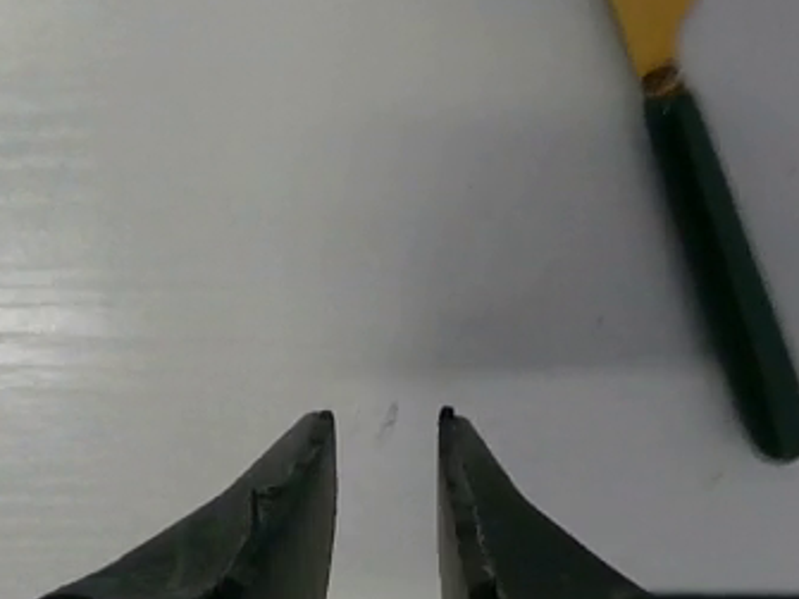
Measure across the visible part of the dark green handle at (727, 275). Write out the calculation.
Actual size ≈ 1.2 cm
Endpoints: (696, 287), (757, 265)
Apparent size = √((757 − 696)² + (287 − 265)²) = 65 px
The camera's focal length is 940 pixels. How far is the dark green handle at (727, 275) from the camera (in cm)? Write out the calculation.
Depth = focal length × actual size / apparent size = 940 × 1.2 / 65 = 17.4 cm
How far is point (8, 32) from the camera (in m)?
0.147
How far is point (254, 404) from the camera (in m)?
0.177
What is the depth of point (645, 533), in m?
0.201
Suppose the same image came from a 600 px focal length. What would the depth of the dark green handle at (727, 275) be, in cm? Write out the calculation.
Depth = focal length × actual size / apparent size = 600 × 1.2 / 65 = 11.1 cm
